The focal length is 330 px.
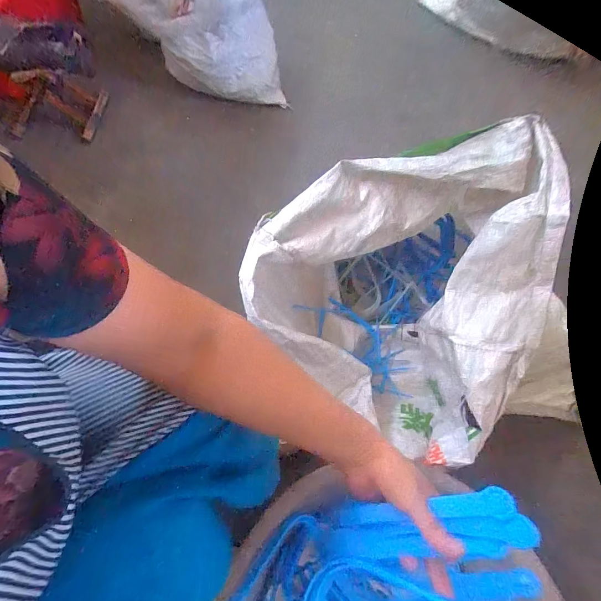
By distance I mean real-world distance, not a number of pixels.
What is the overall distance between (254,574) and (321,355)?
37.5 centimetres

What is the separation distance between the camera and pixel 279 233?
584 millimetres

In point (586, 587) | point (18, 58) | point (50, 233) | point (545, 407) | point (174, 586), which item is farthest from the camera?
point (18, 58)

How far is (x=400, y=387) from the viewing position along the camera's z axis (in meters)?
0.799

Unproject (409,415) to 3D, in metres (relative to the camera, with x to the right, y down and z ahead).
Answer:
(0.249, 0.263, 0.749)

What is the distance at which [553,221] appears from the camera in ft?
1.636

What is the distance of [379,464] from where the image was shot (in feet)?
1.092

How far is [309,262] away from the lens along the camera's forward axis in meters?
0.628

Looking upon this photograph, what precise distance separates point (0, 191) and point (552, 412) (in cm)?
105.2

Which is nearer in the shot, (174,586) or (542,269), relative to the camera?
(174,586)

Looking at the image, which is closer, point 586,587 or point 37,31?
point 586,587

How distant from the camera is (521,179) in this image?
561mm

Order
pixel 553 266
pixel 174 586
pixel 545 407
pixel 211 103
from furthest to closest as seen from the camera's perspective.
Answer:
pixel 211 103 → pixel 545 407 → pixel 553 266 → pixel 174 586

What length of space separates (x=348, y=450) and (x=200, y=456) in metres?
0.152

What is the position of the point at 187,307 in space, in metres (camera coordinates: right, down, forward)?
(-0.098, 0.006, 0.284)

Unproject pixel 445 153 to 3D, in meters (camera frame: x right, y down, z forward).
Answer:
(0.274, -0.278, 0.619)

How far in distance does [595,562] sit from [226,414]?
83.6cm

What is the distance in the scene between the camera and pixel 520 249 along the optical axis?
542 millimetres

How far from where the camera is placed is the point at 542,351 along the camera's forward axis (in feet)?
2.312

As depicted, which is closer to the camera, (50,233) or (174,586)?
(50,233)

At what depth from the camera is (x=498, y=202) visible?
0.614 meters

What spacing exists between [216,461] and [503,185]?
0.621m

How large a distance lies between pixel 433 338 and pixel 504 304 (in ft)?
0.517
